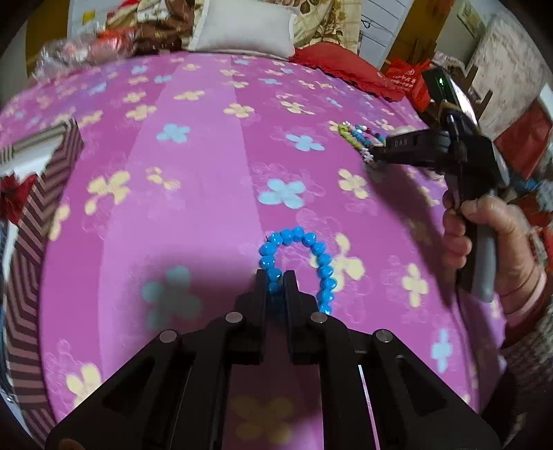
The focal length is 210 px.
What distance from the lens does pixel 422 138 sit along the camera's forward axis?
0.137 m

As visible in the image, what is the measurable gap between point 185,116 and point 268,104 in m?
0.123

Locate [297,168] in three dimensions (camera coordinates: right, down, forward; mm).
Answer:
(23, -56, 200)

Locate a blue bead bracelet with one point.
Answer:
(297, 235)

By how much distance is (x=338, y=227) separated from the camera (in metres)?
0.171

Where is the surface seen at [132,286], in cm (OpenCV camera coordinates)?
(-8.5, 3.6, 10.5)

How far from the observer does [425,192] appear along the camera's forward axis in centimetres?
25.9

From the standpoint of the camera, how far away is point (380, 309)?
0.137 metres

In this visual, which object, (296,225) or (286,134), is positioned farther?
(286,134)

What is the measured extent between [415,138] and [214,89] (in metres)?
0.280

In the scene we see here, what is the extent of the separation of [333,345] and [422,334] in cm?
13.9

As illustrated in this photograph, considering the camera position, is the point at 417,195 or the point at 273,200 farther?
the point at 417,195

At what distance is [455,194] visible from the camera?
139 mm

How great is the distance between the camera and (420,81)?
0.744m

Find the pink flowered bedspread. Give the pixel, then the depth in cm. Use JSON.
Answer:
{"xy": [207, 156], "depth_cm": 18.0}

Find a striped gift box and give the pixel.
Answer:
[38,194]

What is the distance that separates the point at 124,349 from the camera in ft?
0.274

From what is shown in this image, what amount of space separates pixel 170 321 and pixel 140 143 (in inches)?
6.64

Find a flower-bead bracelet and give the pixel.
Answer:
(349, 137)

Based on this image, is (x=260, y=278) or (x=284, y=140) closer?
(x=260, y=278)

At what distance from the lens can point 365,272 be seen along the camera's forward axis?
0.502 ft
